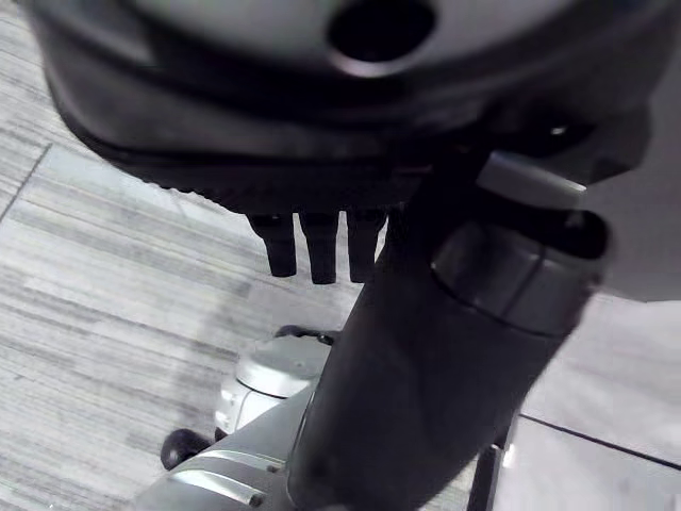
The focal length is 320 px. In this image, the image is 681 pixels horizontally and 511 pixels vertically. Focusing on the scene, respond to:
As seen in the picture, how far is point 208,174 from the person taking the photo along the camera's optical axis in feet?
0.211

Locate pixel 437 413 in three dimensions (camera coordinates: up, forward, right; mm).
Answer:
(-30, 67, 17)

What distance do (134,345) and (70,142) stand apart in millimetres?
385

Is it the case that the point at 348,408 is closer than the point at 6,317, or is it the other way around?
the point at 348,408

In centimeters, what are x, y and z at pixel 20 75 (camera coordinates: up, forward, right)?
(35.3, 55.9, -61.1)

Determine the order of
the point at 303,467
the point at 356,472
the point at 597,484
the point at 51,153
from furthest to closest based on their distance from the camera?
the point at 51,153, the point at 597,484, the point at 303,467, the point at 356,472

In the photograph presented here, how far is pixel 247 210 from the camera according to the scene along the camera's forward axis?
0.082 metres

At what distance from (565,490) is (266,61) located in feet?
2.124

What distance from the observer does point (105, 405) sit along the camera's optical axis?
1.857 ft

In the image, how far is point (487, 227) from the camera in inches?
1.86

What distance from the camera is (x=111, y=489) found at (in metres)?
0.561

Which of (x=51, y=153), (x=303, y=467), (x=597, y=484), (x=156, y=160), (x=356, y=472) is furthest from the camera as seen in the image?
(x=51, y=153)

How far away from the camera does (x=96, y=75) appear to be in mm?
46

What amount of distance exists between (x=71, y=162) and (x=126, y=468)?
1.830 feet

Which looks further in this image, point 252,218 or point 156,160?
point 252,218

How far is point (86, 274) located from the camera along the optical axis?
22.41 inches

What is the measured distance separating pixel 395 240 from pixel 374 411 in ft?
0.130

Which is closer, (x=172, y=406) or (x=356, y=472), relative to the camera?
(x=356, y=472)

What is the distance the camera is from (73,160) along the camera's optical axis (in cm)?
57.3

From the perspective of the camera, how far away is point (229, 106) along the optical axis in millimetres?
50

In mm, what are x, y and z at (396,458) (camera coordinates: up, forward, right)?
(-45, 76, 9)

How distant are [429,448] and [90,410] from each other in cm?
71.9

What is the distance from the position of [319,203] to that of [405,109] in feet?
0.111
